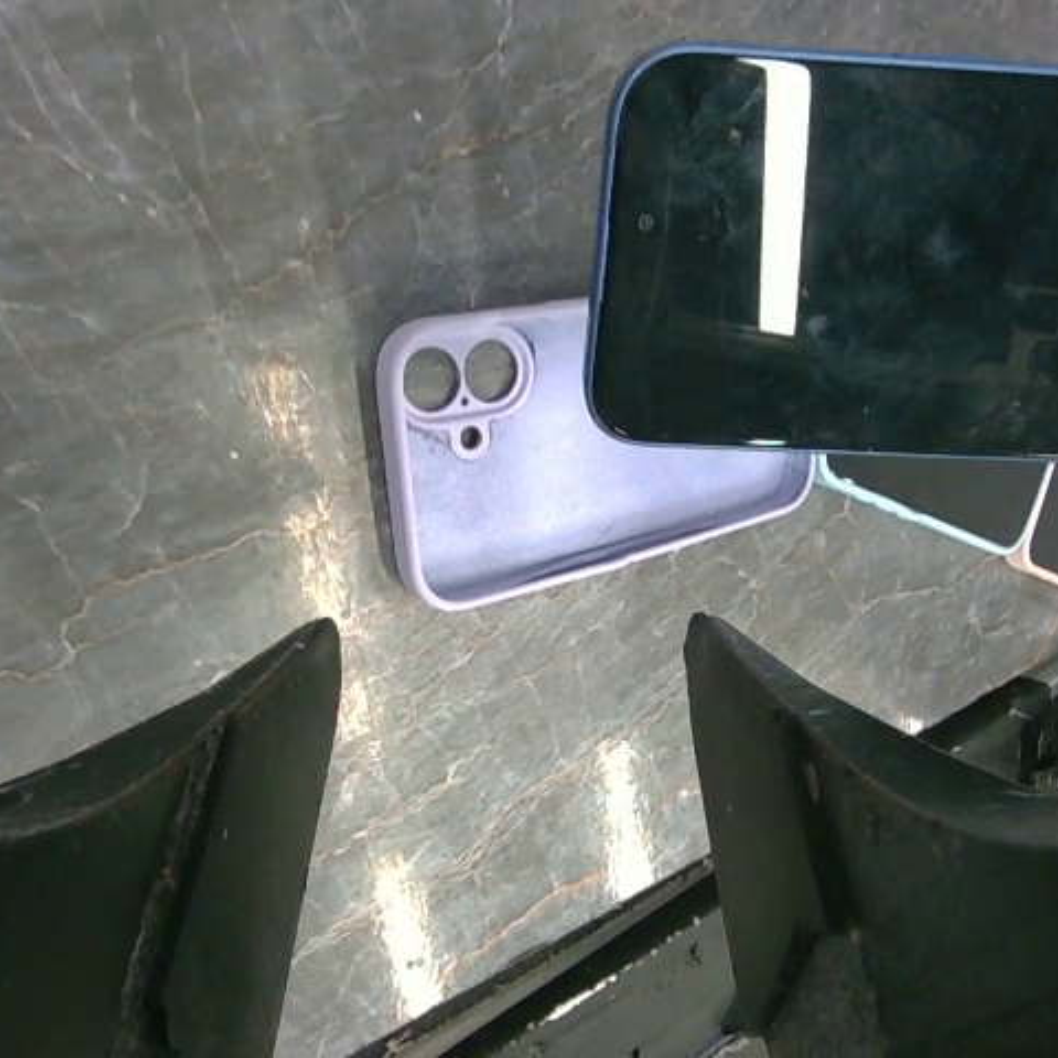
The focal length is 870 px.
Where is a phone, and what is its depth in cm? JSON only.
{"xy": [893, 254], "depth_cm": 15.3}
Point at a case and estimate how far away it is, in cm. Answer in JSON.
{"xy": [512, 497], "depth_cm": 24.3}
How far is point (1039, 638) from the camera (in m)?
0.430
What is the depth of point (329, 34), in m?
0.192
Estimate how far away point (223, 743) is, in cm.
9.3
